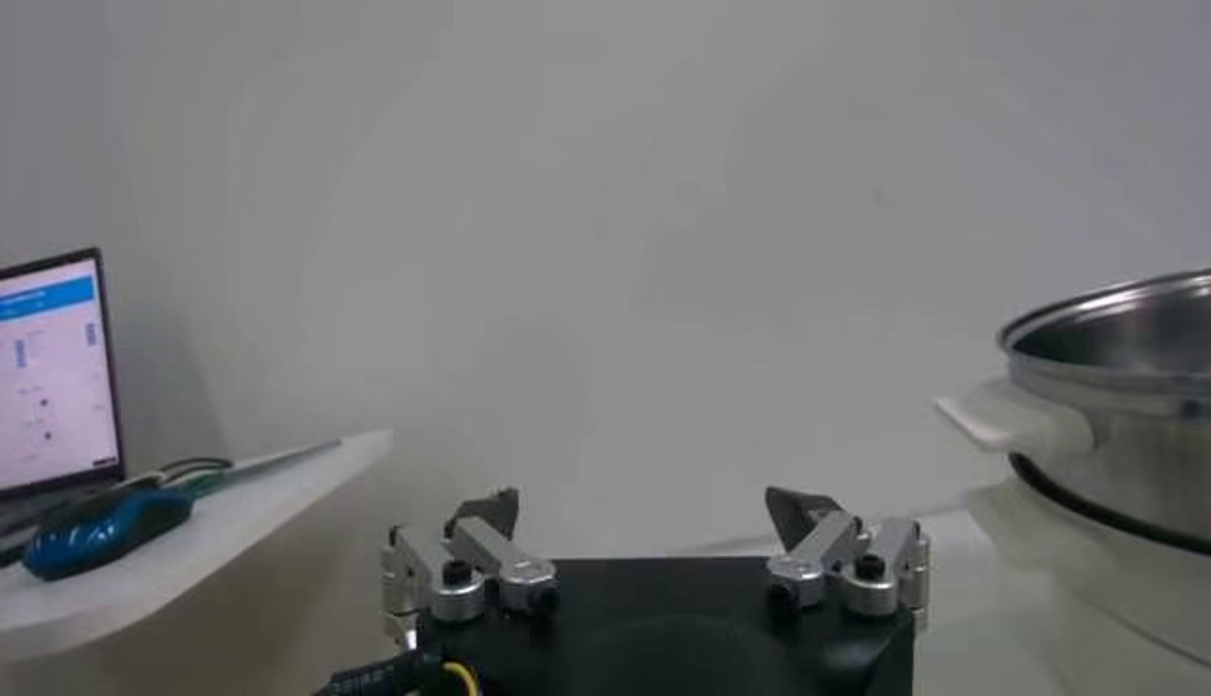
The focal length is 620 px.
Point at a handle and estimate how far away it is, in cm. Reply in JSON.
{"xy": [1011, 420], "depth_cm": 29.7}
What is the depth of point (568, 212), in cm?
62.8
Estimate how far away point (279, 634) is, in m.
0.74
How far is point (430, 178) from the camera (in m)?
0.64
